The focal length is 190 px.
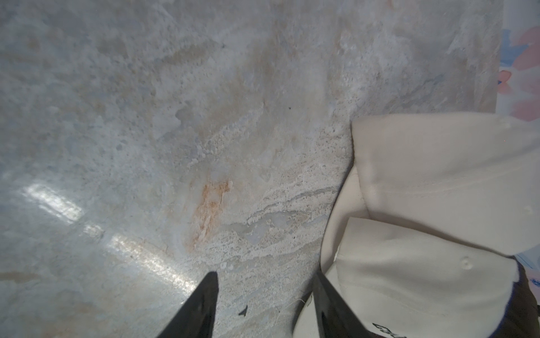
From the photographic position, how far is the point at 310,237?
19.0cm

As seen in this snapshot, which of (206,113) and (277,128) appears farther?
(277,128)

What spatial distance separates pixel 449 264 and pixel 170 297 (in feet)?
0.661

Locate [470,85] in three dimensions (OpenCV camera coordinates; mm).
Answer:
(257, -102, 237)

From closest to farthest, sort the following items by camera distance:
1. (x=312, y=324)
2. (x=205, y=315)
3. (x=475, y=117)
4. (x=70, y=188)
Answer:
(x=205, y=315) → (x=70, y=188) → (x=475, y=117) → (x=312, y=324)

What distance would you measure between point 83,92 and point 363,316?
24.2 centimetres

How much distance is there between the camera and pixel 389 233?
152 mm

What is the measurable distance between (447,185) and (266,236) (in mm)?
139

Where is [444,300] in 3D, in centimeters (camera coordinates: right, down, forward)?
(12.8, 8.6, 13.5)

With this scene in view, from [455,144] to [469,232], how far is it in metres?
0.058

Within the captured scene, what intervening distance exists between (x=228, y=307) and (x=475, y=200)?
204mm

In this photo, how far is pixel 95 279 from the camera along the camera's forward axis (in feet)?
0.389

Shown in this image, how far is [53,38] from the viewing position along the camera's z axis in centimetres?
8.5

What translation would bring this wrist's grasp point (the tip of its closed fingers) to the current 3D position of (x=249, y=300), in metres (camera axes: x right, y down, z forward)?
(-0.016, 0.063, 0.083)

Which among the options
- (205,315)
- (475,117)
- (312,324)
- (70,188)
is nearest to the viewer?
(205,315)

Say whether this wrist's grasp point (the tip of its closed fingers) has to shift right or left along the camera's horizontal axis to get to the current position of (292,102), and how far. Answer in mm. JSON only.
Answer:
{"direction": "right", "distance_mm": 20}

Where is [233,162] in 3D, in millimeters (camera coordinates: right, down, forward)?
(-24, -6, 135)

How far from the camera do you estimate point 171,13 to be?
9.9cm

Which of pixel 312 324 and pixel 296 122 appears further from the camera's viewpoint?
pixel 312 324

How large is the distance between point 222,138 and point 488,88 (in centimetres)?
36.8

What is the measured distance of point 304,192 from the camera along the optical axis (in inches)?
6.72

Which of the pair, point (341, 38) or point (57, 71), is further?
point (341, 38)

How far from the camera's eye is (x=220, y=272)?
0.512 ft

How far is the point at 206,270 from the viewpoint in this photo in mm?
150

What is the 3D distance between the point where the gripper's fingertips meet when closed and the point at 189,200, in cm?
7.1

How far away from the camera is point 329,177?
0.585 ft

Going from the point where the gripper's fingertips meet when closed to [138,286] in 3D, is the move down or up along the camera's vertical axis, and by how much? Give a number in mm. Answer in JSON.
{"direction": "down", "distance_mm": 24}
